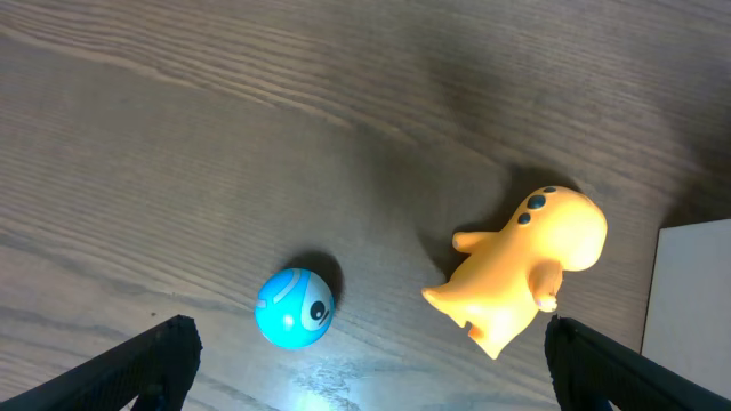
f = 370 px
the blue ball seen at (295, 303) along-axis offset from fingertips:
0.13 meters
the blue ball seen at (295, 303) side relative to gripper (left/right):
left
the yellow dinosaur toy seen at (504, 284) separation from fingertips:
0.19 meters
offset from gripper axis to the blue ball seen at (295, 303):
0.05 meters to the left, 0.10 meters down
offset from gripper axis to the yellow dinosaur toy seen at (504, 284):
0.09 meters to the right, 0.09 meters down
